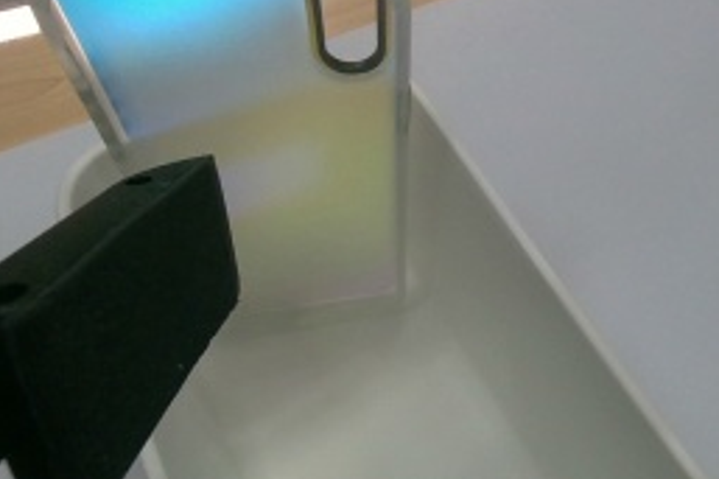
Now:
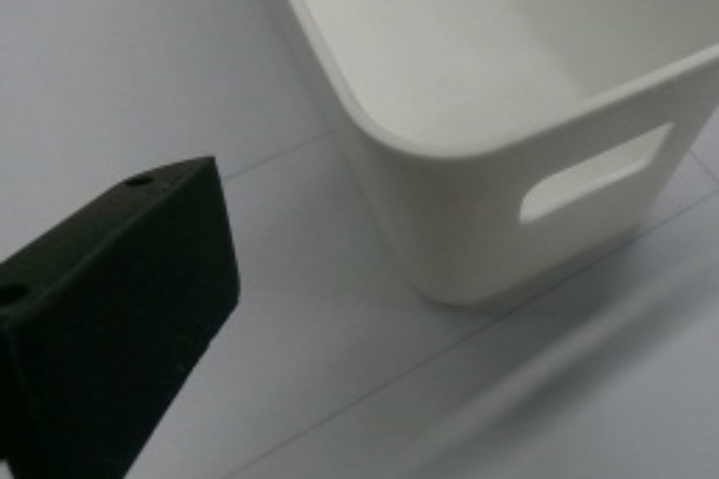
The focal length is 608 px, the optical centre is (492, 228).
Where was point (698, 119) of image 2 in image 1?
out of view
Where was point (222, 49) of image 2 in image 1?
out of view
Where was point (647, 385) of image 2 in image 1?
out of view
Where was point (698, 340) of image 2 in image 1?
out of view
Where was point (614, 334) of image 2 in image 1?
out of view
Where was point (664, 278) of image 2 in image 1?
out of view
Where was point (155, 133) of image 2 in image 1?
out of view
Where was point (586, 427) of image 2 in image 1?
out of view
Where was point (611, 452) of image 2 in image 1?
out of view
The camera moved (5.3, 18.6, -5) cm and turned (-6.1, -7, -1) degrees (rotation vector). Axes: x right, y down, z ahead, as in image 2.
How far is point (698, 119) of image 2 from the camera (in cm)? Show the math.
Same point in image 1: out of view, so can't triangulate
Estimated depth: about 14.0 cm
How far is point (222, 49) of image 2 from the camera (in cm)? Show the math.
Same point in image 1: out of view, so can't triangulate
Estimated depth: about 23.8 cm
